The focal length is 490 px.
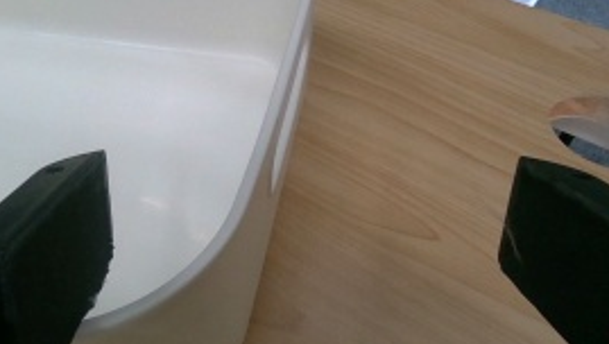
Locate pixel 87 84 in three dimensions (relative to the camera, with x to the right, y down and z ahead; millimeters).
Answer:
(-111, -45, 241)

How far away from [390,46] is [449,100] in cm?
5.1

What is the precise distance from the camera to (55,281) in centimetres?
7.1

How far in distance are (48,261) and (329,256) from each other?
135 mm

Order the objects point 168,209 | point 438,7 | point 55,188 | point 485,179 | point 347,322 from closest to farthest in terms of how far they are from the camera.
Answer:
point 55,188 < point 347,322 < point 168,209 < point 485,179 < point 438,7

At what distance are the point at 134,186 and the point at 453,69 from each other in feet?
0.582

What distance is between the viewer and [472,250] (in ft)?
0.656

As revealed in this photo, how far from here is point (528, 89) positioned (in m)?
0.264

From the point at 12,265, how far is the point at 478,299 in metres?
0.165

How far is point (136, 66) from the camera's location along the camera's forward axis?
251 millimetres

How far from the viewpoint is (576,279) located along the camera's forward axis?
8.2 cm

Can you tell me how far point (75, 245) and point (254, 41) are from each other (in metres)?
0.190

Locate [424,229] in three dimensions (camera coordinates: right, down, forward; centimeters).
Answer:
(4.8, 2.3, 20.5)

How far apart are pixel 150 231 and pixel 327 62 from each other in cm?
13.6

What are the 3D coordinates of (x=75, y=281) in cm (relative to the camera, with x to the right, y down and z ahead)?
(-3.7, 1.8, 7.7)

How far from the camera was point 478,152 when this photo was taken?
23.4 cm

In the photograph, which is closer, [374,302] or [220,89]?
[374,302]

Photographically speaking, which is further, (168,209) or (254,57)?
(254,57)

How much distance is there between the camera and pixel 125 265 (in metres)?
0.184

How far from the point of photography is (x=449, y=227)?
8.11 inches

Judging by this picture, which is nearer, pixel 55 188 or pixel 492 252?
pixel 55 188

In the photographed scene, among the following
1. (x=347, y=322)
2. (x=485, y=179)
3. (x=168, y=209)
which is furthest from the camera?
(x=485, y=179)

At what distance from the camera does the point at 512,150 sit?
0.235m
